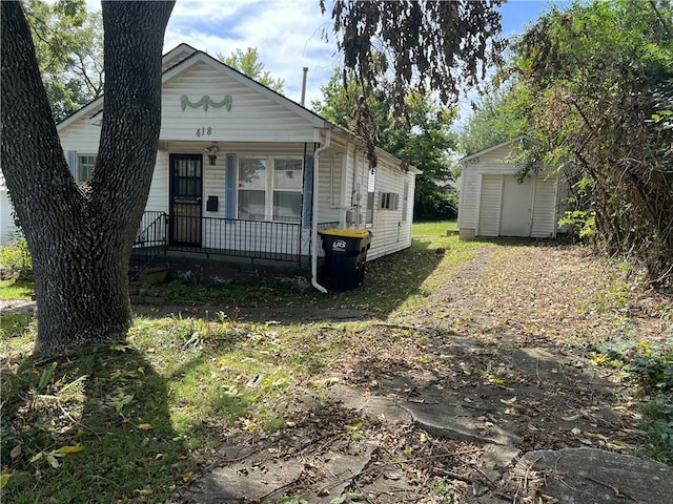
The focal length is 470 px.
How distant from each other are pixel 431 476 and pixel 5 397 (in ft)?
9.42

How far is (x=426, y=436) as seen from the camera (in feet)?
9.85

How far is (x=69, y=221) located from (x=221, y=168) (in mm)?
7256

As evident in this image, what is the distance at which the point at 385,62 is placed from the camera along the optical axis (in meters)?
6.35

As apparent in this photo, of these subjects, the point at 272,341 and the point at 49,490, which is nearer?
the point at 49,490

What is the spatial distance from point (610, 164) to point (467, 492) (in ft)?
22.0

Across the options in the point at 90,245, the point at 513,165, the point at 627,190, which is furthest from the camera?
the point at 513,165

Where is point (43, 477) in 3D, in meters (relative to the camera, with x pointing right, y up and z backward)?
(-1.58, -1.22, -2.54)

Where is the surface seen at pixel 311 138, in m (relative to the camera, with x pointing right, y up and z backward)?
(-0.47, 2.16, -8.89)

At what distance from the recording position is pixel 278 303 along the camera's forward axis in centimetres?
873

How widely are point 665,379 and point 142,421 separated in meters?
3.93

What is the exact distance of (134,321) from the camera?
16.7ft

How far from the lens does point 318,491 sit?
2.46 m

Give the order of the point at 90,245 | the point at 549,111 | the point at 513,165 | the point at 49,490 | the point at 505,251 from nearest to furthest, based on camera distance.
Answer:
the point at 49,490 < the point at 90,245 < the point at 549,111 < the point at 505,251 < the point at 513,165

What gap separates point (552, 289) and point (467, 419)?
17.8 ft

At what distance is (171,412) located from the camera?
10.7ft

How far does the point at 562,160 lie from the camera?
11.2 m

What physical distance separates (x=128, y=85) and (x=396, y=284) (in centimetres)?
722

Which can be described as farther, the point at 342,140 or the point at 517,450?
the point at 342,140

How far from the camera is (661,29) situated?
8.48 m

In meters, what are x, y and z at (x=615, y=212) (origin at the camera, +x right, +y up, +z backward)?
(4.95, 0.70, -8.31)

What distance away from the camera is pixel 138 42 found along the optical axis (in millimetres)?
4355

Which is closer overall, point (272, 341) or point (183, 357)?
point (183, 357)
